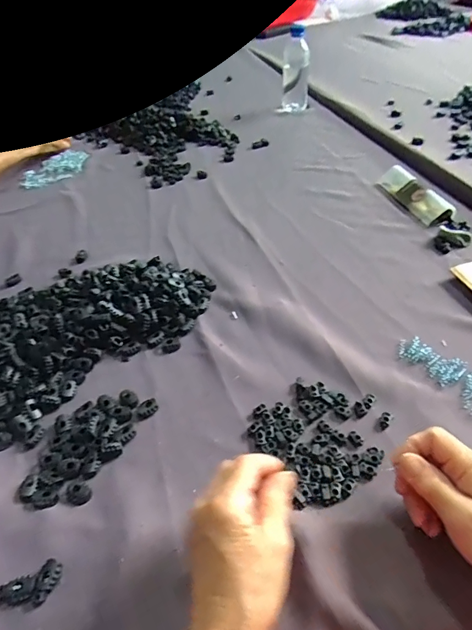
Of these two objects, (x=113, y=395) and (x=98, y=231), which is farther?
(x=98, y=231)

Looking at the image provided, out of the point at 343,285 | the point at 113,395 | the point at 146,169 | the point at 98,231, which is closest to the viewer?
the point at 113,395

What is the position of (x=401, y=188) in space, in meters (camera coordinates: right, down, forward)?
(0.279, -0.213, 0.709)

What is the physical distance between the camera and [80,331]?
19.54 inches

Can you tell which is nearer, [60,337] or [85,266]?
[60,337]

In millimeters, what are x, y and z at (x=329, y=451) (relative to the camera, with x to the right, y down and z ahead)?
(86, 125, 384)

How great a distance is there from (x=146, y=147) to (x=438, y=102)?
2.242 feet

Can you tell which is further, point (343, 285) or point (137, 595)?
point (343, 285)

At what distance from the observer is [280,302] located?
1.786 feet

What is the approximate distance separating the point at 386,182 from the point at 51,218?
0.602m

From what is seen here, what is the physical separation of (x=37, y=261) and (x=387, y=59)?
1.333 meters

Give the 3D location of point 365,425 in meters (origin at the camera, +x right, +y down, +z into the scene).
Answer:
(0.125, 0.107, 0.406)

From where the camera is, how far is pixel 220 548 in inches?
10.07

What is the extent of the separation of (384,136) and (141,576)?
864 mm

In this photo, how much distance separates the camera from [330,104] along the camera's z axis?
1.046 metres

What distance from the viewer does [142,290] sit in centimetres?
53.7

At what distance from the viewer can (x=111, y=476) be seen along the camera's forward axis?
386mm

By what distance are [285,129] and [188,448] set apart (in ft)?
2.690

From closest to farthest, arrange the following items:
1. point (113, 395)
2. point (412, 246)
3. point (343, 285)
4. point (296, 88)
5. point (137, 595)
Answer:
1. point (137, 595)
2. point (113, 395)
3. point (343, 285)
4. point (412, 246)
5. point (296, 88)

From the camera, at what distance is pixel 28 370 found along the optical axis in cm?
46.8

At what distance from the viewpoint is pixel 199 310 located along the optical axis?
1.771ft

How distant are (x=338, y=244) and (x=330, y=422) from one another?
1.022 feet

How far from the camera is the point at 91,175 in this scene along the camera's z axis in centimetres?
89.6
